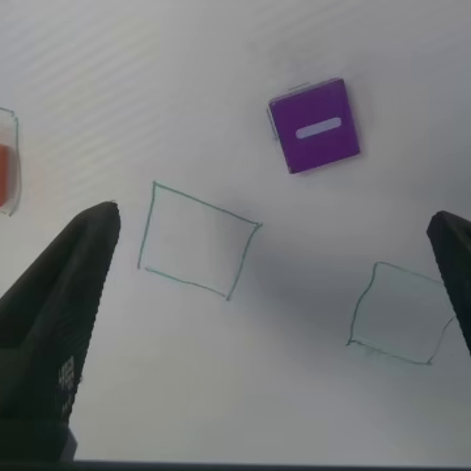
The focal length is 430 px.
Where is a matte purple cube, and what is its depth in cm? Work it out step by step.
Pixel: (312, 111)
Endpoints: (279, 138), (351, 114)
Apparent size = sqrt((351 - 279)**2 + (138 - 114)**2) = 76 px
True size ~ 2.9 cm
Distance from the camera = focal length * true size / apparent size = 430 * 2.9 / 76 = 16.4 cm
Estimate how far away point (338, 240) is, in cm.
19.9
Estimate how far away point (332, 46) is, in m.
0.17
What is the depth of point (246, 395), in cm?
23.9
